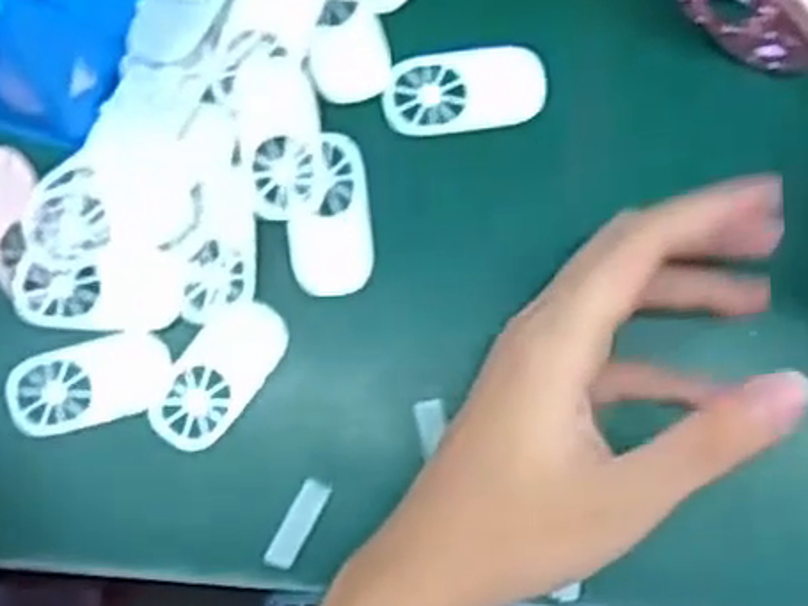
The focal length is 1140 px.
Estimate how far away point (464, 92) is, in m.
0.416
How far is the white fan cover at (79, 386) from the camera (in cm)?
41.0
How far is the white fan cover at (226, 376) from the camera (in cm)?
41.2
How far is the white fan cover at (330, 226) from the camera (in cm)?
41.3
